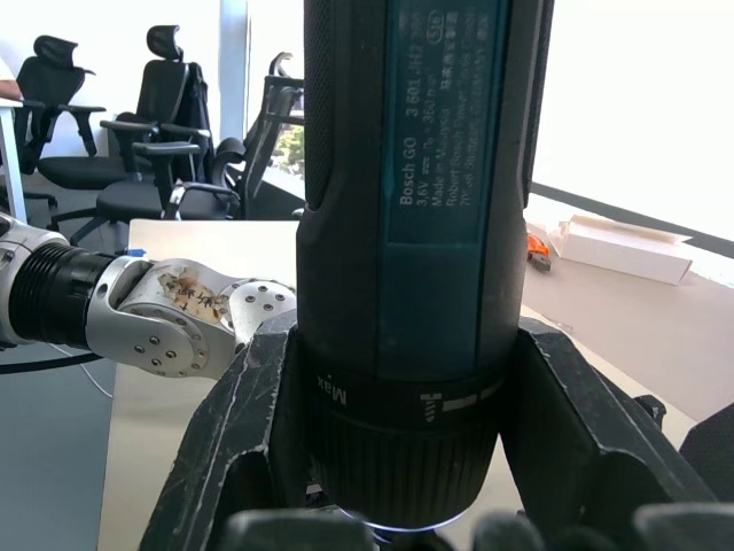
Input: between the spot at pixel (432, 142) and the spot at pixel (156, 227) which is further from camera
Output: The spot at pixel (156, 227) is deeper.
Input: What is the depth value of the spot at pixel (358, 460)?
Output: Maybe 7.7 centimeters.
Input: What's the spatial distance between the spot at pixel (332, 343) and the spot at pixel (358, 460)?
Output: Around 2.2 centimeters, point to point.
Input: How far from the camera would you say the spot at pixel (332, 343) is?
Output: I'd estimate 7.2 centimeters.
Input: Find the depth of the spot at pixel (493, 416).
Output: I'd estimate 7.8 centimeters.
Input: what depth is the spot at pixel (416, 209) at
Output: Estimated at 6.2 centimeters.
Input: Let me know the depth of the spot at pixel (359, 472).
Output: Maybe 7.8 centimeters.
